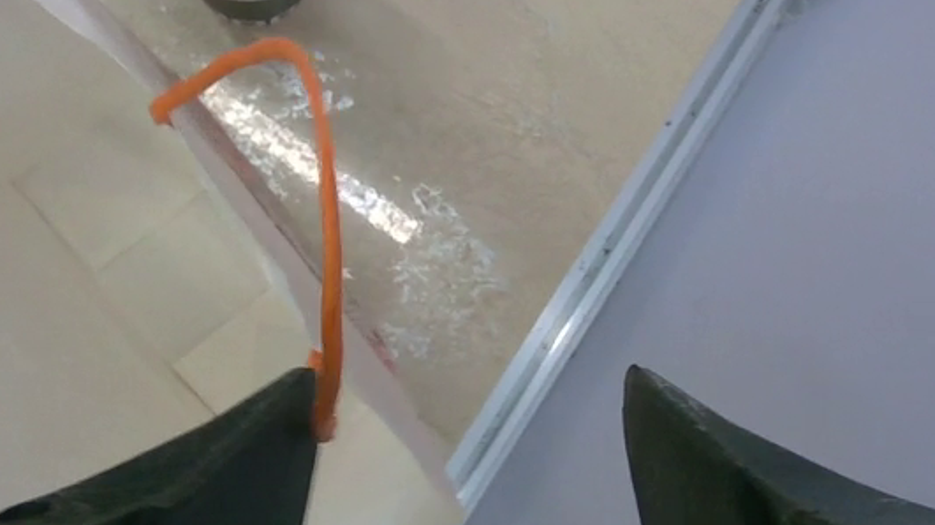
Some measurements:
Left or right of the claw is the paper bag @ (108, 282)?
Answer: left
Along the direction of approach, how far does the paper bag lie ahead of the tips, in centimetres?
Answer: 19.1
